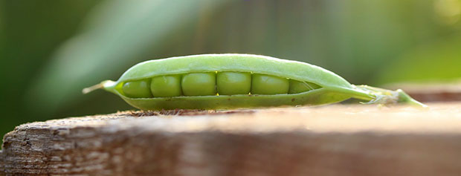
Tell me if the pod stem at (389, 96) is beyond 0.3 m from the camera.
nope

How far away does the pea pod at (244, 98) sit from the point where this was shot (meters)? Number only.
0.158

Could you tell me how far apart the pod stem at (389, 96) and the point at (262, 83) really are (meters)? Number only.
0.033

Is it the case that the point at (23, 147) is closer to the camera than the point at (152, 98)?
yep

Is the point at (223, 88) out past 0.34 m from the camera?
nope

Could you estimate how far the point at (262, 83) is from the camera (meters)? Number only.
0.156

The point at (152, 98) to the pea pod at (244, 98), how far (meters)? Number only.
0.023

